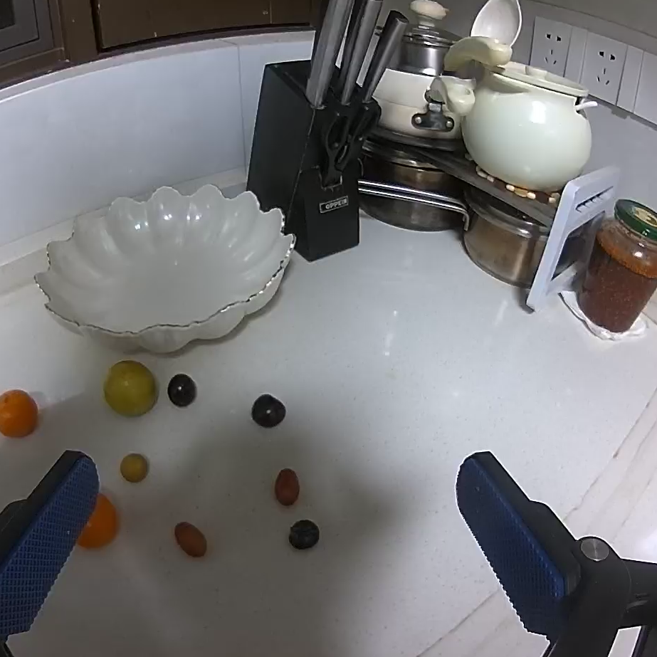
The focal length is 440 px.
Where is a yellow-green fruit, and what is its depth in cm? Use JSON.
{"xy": [130, 386], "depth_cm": 35.5}
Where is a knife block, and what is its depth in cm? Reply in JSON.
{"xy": [285, 174], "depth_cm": 49.8}
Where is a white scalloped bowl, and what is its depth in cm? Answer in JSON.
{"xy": [158, 274], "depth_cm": 52.0}
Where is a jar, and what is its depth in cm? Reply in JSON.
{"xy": [628, 261], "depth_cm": 36.7}
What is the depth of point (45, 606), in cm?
23.9
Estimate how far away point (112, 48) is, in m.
0.48
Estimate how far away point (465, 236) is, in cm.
54.7
